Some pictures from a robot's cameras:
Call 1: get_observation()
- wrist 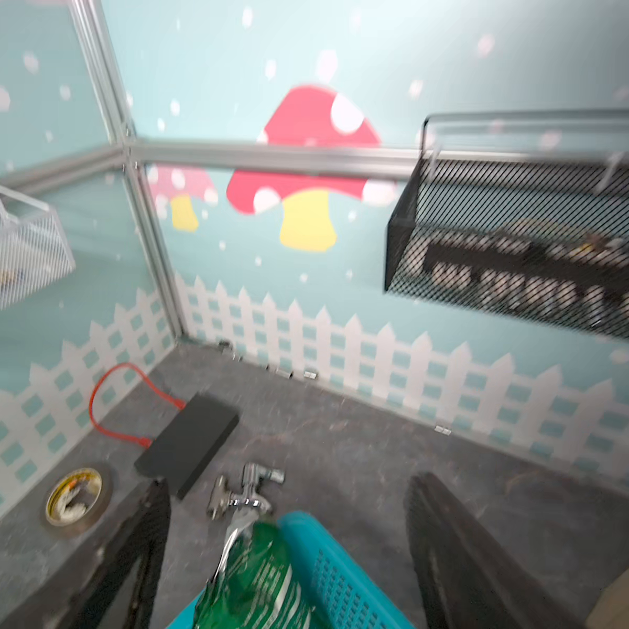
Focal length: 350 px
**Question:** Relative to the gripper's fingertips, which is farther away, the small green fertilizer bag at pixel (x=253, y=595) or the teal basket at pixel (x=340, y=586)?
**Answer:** the teal basket

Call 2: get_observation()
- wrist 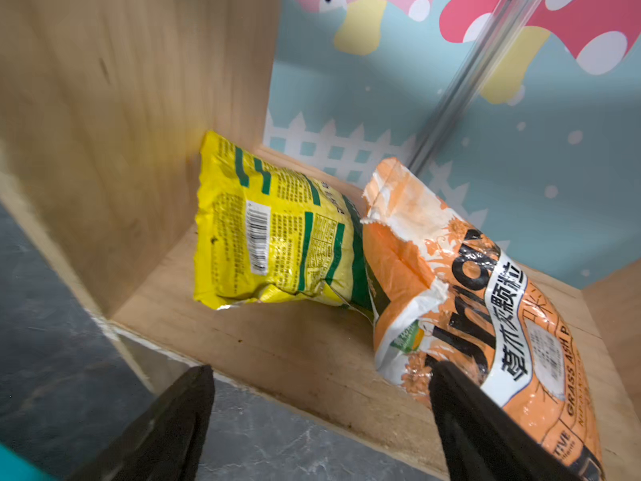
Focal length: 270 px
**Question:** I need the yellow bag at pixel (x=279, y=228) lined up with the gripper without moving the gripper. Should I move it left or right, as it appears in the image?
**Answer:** right

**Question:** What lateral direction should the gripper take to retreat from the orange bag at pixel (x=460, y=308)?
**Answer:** left

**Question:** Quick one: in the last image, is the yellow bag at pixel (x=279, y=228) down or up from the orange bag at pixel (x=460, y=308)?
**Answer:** up

